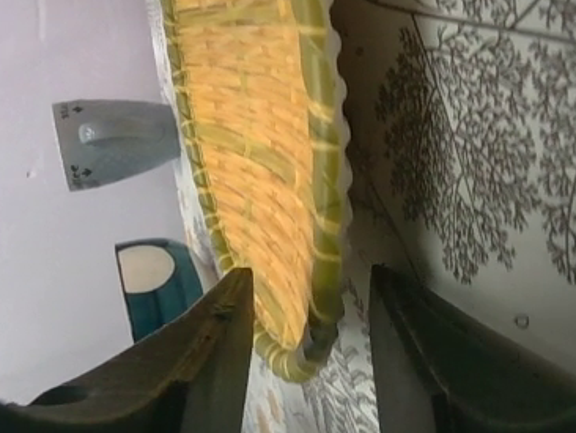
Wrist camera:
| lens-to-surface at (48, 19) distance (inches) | 21.2 |
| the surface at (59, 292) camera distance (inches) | 24.4 |
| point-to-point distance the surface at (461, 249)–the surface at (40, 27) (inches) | 20.4 |
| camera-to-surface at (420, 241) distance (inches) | 5.1 |
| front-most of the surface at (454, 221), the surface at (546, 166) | surface at (546, 166) |
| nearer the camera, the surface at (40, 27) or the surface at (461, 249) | surface at (461, 249) |
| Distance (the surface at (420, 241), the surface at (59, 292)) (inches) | 21.9 |
